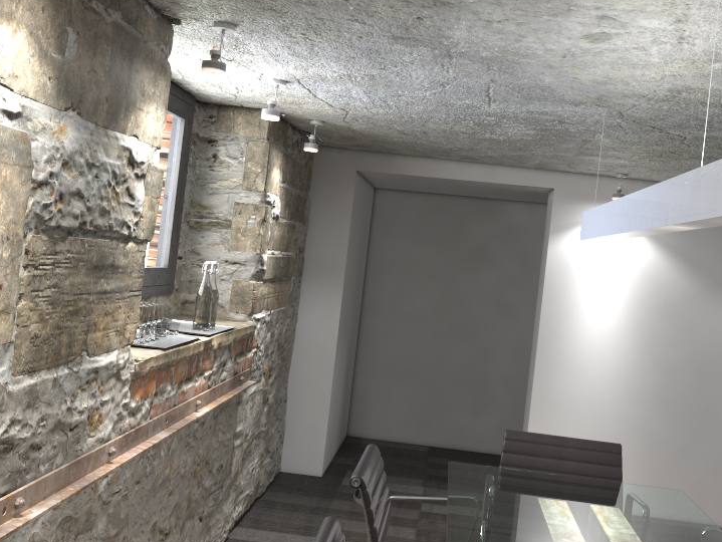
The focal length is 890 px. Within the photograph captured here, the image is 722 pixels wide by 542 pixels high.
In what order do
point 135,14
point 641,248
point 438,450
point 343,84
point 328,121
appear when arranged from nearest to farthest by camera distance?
point 135,14
point 343,84
point 328,121
point 641,248
point 438,450

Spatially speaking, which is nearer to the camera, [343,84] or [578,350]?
[343,84]

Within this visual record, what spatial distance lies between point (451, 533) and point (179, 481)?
138 cm

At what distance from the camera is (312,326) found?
5.86 metres

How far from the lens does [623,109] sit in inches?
134

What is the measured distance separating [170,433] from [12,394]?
1.09 metres

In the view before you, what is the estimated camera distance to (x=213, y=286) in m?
3.96

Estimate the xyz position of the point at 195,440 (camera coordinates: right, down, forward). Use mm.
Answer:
(-676, 691, 3704)

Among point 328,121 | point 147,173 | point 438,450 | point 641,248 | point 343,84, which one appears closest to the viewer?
point 147,173

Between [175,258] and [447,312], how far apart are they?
322 centimetres

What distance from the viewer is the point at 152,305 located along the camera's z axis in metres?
3.26

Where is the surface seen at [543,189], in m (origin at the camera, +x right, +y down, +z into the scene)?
(1.21, -0.54, 5.83)

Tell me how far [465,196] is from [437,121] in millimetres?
2894

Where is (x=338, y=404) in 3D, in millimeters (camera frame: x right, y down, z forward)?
(-155, 954, 6396)

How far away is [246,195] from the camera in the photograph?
452 cm

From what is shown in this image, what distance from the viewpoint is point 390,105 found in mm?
3953

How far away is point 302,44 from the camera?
9.67 feet

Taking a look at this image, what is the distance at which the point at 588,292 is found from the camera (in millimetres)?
5675

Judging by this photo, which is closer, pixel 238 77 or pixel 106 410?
pixel 106 410

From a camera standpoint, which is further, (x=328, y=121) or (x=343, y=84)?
(x=328, y=121)

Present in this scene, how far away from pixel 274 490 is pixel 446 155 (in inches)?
90.7

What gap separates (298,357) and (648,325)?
227 cm

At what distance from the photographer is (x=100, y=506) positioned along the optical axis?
2763 millimetres
